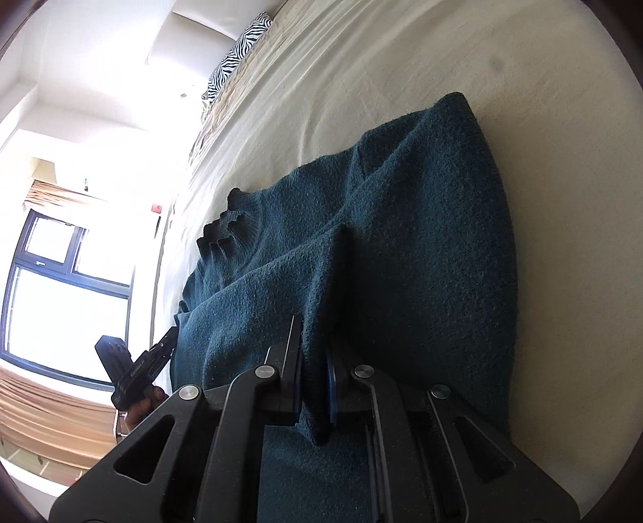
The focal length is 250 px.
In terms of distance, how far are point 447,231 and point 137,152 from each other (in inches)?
96.90

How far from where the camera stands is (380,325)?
106 millimetres

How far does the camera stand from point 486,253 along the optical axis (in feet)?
0.23

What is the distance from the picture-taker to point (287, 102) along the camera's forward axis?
0.26 m

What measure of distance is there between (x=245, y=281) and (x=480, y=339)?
0.522ft

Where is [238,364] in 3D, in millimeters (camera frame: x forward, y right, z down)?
(184, -63, 83)

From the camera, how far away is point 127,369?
305mm

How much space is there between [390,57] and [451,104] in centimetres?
10.5

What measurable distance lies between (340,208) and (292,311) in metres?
0.07

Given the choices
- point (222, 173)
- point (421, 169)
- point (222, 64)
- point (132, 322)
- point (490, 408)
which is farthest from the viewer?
point (132, 322)

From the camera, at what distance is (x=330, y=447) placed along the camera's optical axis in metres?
0.11

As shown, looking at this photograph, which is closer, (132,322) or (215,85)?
(215,85)

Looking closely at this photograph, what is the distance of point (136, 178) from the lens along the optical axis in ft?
6.04

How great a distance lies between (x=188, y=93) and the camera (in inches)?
57.67

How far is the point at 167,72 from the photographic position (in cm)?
118.2

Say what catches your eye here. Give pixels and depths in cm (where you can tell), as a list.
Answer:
- dark-framed window [60,290]
- sweater [402,241]: 10.2 cm

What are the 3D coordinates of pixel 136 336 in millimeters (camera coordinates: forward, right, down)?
(1789, -1656, 698)

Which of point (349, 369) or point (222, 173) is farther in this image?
point (222, 173)
